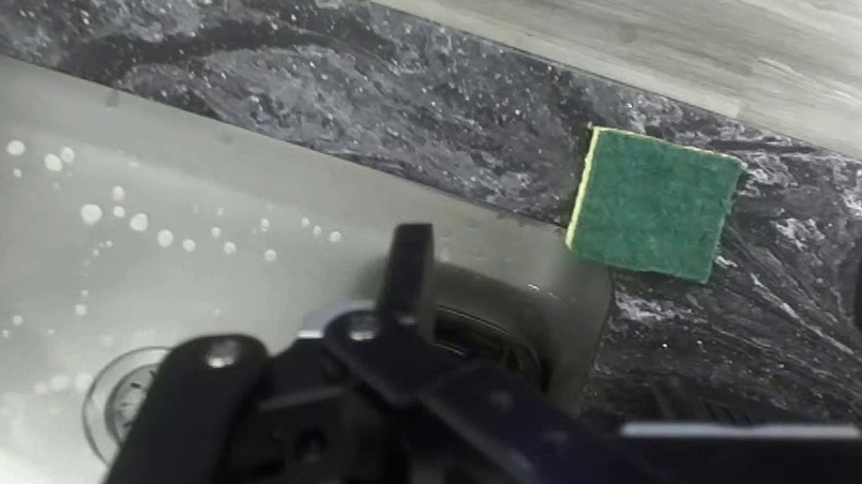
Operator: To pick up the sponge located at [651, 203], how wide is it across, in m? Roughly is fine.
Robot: 0.08
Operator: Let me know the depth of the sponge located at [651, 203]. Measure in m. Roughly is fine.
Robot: 0.42
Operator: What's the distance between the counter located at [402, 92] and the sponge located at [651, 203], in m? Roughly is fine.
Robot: 0.15
